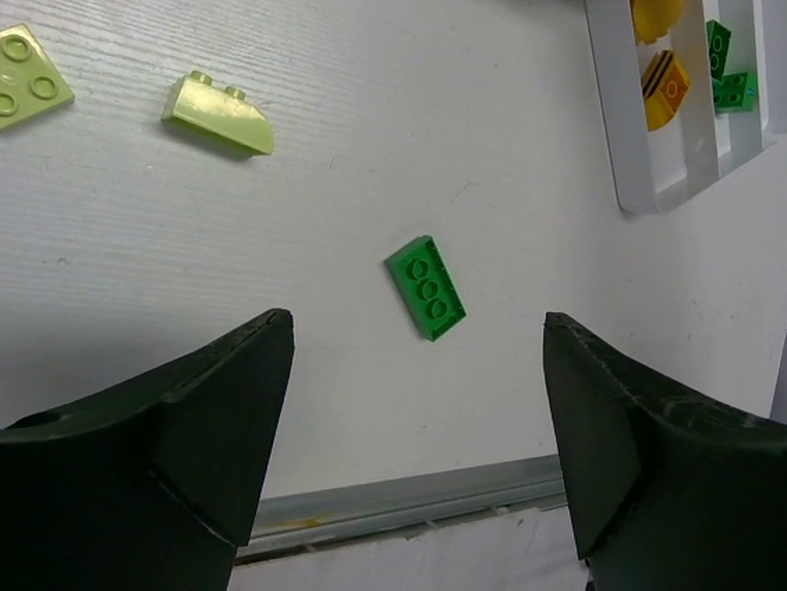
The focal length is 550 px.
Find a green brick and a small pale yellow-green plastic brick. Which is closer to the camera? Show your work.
Green brick: at (716, 32), depth ≈ 47.8 cm
Small pale yellow-green plastic brick: at (220, 113), depth ≈ 25.2 cm
Depths: 25.2 < 47.8
Answer: small pale yellow-green plastic brick
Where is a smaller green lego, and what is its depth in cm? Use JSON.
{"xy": [415, 266], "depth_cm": 35.2}
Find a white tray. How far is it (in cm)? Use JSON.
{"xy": [663, 166], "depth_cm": 49.1}
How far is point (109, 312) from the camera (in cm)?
26.3
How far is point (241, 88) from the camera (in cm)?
28.3
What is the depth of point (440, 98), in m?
0.35
